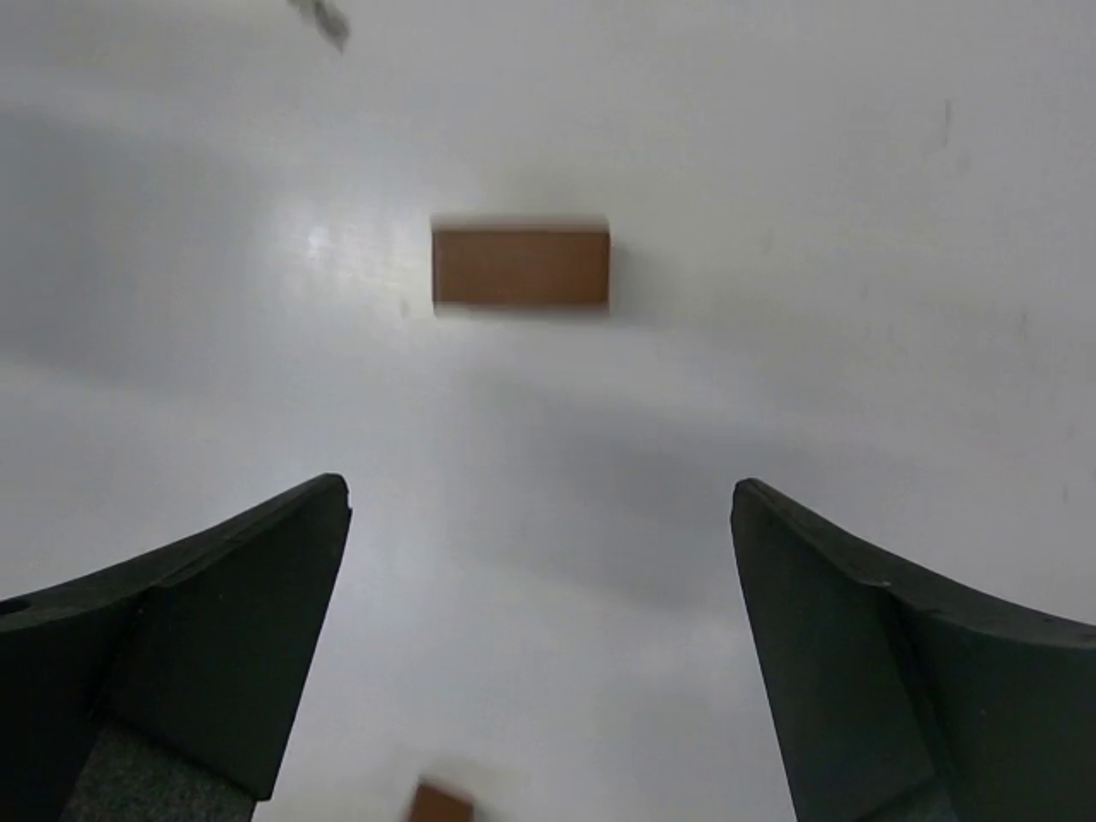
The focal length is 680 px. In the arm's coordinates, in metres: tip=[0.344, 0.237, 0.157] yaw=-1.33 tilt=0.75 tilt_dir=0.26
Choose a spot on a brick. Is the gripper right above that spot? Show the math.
Brick: pixel (519, 268)
Where the gripper would land: (558, 410)
Error right in the picture ≈ -0.010 m
Error up in the picture ≈ 0.055 m
Picture right, in the arm's axes = (cos(yaw), sin(yaw)) = (cos(-1.33), sin(-1.33)) = (0.238, -0.971)
Picture up, in the arm's axes = (-sin(yaw), cos(yaw)) = (0.971, 0.238)
Move = error right * picture right + error up * picture up = -0.010 * (0.238, -0.971) + 0.055 * (0.971, 0.238) = (0.051, 0.023) m
Target = tip + move = (0.344, 0.237) + (0.051, 0.023) = (0.395, 0.260) m
Distance to move = sqrt(0.051^2 + 0.023^2) = 0.056 m
Lined up (within 0.02 m)? 0.056 >= 0.02, so no
